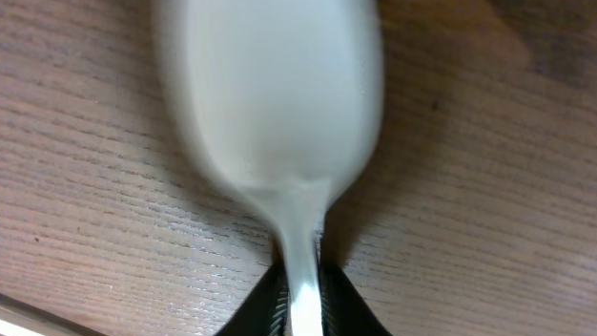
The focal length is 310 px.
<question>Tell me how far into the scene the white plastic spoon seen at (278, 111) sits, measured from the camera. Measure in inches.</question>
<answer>approx. 2.6 in</answer>
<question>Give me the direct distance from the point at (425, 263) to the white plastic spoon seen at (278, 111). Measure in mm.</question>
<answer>approx. 64 mm</answer>
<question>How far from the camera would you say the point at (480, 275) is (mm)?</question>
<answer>approx. 95 mm</answer>
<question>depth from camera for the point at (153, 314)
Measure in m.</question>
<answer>approx. 0.107 m</answer>
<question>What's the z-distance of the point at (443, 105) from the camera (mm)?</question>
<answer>approx. 66 mm</answer>
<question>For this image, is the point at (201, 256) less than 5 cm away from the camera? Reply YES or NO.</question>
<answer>NO</answer>
